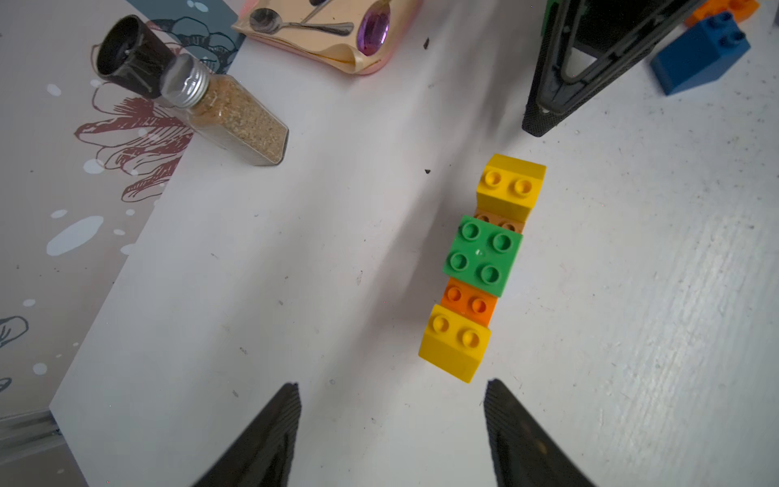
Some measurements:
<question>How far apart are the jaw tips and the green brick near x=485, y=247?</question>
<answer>Around 8.1 cm.</answer>
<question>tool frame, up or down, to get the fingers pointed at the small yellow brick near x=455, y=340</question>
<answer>Down.</answer>
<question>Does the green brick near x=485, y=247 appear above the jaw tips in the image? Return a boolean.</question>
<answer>True.</answer>
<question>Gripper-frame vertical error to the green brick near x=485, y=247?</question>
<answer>Up: 2.1 cm.</answer>
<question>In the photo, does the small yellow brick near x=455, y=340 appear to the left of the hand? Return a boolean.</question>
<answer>False</answer>
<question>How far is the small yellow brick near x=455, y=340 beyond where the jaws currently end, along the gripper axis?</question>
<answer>Around 4.2 cm.</answer>
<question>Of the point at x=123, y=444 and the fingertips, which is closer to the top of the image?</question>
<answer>The fingertips.</answer>
